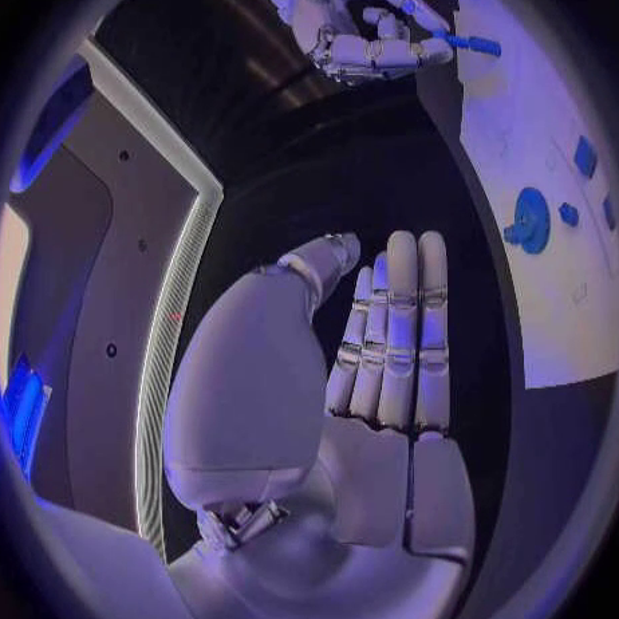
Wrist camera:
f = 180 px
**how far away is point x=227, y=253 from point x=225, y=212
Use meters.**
0.445 m.

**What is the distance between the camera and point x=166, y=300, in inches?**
46.2 in.

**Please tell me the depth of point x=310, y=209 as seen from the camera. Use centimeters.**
88.4 cm.

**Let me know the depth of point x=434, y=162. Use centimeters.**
59.6 cm.

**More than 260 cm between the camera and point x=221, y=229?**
Nope.

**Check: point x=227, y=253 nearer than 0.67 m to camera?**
Nope.

